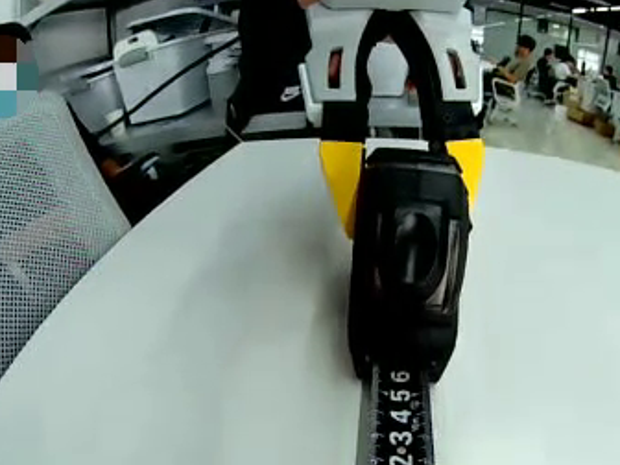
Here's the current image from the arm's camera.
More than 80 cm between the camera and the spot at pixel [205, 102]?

Yep.

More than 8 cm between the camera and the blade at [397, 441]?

Yep.

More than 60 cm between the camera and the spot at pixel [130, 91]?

Yep.

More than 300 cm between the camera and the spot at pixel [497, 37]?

Yep.

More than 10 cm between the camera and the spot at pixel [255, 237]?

Yep.

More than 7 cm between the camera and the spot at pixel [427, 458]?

Yep.

